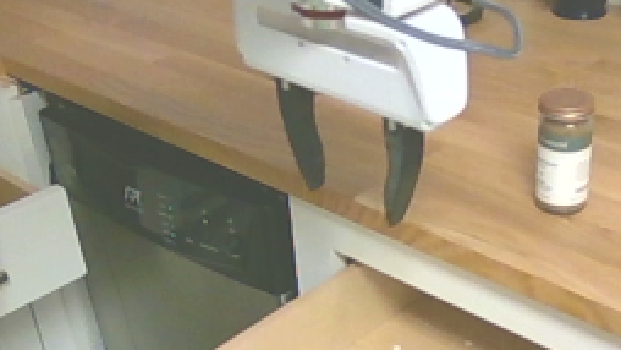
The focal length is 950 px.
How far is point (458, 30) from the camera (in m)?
0.613
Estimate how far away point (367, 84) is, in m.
0.647
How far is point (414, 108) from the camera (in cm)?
62.8
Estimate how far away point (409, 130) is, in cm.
66.3
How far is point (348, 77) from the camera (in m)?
0.657
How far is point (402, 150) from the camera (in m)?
0.668
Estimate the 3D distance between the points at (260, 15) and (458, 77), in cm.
16.9
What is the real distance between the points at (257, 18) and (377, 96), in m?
0.121
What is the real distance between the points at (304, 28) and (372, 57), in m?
0.067
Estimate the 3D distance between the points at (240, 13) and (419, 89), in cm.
17.3
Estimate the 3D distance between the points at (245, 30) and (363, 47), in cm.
12.0
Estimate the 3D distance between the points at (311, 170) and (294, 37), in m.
0.115
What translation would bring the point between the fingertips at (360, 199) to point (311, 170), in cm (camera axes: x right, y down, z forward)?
-3.9, -2.3, 0.6
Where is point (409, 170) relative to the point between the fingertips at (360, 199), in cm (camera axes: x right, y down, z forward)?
3.9, -1.9, -5.5
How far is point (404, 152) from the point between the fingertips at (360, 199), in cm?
8.6
